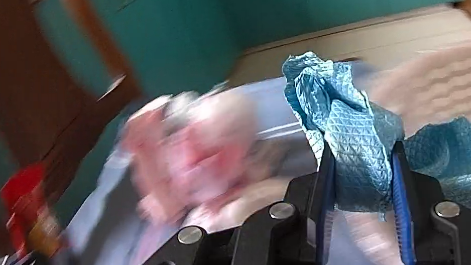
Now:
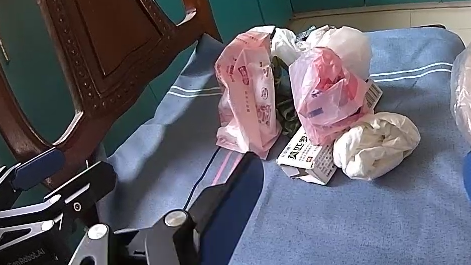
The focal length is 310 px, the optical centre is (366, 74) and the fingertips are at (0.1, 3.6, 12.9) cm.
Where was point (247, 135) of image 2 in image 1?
[161, 206]
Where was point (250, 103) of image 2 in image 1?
[157, 176]
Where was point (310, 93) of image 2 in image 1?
[186, 170]
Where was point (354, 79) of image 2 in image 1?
[232, 148]
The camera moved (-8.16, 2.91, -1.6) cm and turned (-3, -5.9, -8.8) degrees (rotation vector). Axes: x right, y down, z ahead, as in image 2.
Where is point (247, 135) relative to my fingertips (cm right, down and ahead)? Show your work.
In image 1: (161, 206)
Lens distortion: too large to triangulate
Estimated depth ≈ 27.9 cm
Right of the camera ≈ -11.5 cm
Down from the camera ≈ 5.9 cm
From the fingertips = (right, down, depth) - fingertips = (-11.5, 5.9, 27.9) - (0.1, 3.6, 12.9) = (-11.6, 2.3, 15.0) cm
Would the fingertips close on that exact spot? no
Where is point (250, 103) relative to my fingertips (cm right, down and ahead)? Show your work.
In image 1: (157, 176)
Lens distortion: too large to triangulate
Estimated depth ≈ 29.4 cm
Right of the camera ≈ -11.6 cm
Down from the camera ≈ 2.9 cm
From the fingertips = (right, down, depth) - fingertips = (-11.6, 2.9, 29.4) - (0.1, 3.6, 12.9) = (-11.7, -0.7, 16.5) cm
Would the fingertips close on that exact spot? no
